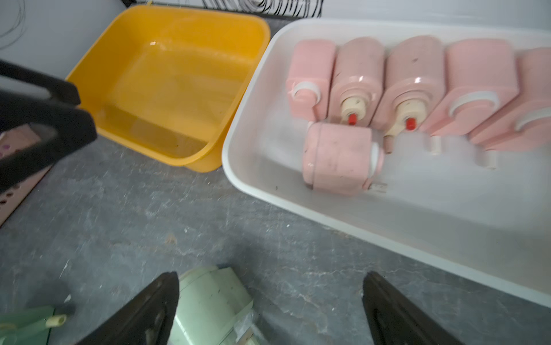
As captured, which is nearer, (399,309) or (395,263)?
(399,309)

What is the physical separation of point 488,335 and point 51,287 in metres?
0.558

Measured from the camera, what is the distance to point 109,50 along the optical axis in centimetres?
38.8

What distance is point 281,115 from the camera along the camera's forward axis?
0.308 meters

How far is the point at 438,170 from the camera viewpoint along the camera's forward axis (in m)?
0.234

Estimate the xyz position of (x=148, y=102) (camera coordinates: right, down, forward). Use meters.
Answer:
(-0.241, -0.129, 0.384)

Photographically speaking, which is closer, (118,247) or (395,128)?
(395,128)

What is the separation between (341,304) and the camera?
0.705ft

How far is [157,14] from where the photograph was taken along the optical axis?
0.373m

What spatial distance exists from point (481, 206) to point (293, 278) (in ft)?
0.738

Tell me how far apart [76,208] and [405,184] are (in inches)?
20.50

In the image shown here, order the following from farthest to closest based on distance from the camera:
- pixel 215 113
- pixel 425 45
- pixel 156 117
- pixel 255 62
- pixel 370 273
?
pixel 156 117
pixel 215 113
pixel 255 62
pixel 425 45
pixel 370 273

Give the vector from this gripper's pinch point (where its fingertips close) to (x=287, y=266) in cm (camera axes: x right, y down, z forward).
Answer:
(2.2, 5.9, 14.4)

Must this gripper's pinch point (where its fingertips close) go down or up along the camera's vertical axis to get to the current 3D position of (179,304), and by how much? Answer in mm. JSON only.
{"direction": "down", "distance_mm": 57}

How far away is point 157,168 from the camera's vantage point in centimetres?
33.0

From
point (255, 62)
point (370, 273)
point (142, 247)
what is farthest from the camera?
point (142, 247)

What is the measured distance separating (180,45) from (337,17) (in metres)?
0.329

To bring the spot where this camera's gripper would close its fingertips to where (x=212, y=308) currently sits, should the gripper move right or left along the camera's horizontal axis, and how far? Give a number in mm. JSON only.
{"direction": "left", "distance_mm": 51}

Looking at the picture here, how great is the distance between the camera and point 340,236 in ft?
0.779

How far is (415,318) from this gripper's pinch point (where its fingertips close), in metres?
0.057

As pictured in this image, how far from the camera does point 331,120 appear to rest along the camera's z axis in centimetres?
27.1

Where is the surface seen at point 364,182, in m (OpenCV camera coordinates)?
(0.096, 0.011, 0.194)

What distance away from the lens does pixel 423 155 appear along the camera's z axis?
243 mm

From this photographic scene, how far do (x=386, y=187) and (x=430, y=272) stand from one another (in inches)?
3.68

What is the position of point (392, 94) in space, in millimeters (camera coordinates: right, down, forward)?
(132, -77, 207)

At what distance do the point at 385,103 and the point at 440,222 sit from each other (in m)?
0.140
